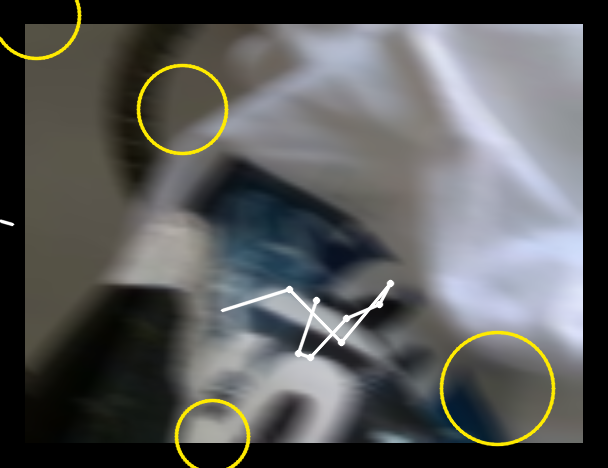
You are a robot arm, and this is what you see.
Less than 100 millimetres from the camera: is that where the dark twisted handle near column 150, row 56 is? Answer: no
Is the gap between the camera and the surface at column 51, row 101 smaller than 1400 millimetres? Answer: yes
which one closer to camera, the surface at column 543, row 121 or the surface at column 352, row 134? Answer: surface at column 543, row 121
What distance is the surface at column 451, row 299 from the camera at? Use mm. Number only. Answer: 155
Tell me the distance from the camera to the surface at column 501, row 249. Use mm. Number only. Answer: 151
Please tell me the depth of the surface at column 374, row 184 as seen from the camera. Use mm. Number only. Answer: 192
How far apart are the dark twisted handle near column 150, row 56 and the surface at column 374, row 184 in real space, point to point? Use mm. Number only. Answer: 74
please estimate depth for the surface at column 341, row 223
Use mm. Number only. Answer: 205
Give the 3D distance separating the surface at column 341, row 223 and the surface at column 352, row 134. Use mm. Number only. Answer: 23
